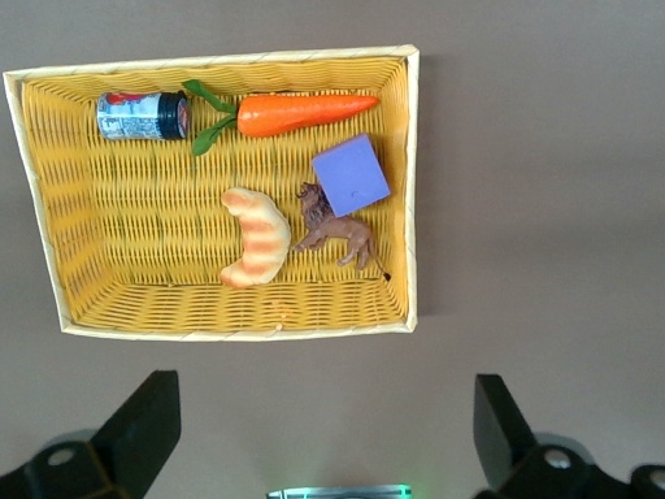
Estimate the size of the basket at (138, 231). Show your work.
Actual size ≈ 38.4 cm
Edge pixels: (36, 209), (413, 188)
Size in the image = √((413 − 36)² + (209 − 188)²) = 378 px
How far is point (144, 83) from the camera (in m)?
0.494
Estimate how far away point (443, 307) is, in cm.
59.7
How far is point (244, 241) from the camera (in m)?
0.543
